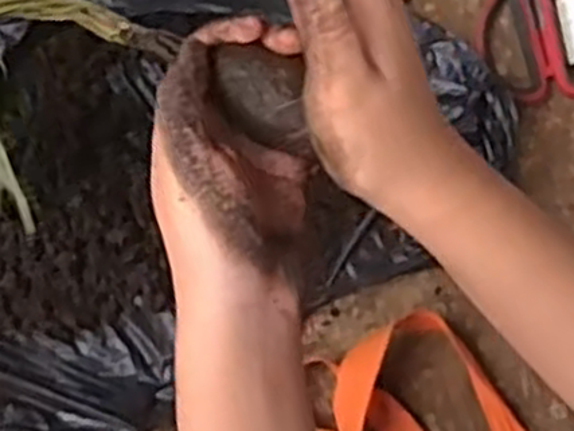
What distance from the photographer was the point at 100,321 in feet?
2.27

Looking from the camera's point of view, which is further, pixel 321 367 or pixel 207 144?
pixel 321 367

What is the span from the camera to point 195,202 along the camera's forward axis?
36.9 centimetres

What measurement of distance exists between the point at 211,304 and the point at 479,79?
383 mm

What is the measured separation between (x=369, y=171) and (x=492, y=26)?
1.363 ft

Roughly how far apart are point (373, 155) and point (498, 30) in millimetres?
419

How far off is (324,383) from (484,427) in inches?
4.54

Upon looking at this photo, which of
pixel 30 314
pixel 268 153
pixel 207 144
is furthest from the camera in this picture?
pixel 30 314

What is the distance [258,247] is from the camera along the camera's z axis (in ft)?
1.23

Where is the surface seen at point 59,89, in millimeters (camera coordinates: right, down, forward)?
(-166, -92, 717)

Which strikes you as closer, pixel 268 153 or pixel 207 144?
pixel 207 144

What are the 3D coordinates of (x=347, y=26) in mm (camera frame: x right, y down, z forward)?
(20, -64, 335)

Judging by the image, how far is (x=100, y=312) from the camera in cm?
69.3

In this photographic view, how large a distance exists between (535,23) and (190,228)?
452 millimetres

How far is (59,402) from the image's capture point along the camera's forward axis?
0.66 meters

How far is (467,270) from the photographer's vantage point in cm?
39.7

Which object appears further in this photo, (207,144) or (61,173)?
(61,173)

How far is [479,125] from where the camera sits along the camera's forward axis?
698 mm

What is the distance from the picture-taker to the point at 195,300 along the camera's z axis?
1.256ft

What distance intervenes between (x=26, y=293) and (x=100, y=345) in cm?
6.3

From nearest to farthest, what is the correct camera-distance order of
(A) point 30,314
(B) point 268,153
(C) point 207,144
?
1. (C) point 207,144
2. (B) point 268,153
3. (A) point 30,314

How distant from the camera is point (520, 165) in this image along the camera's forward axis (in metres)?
0.73

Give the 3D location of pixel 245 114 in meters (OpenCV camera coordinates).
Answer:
(-0.017, -0.041, 0.402)
